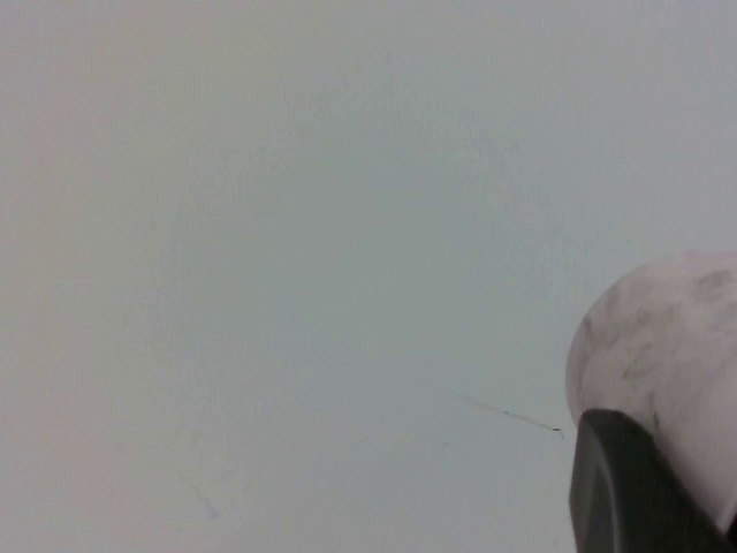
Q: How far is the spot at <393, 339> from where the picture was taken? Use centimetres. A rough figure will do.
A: Maybe 51 cm.
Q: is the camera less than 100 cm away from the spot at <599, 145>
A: Yes
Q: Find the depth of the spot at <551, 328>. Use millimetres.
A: Estimated at 559 mm.
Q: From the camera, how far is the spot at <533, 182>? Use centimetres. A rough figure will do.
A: About 54 cm.
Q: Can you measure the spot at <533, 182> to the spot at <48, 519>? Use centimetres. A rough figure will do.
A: I get 40 cm.
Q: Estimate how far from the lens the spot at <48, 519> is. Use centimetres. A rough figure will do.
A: About 41 cm.
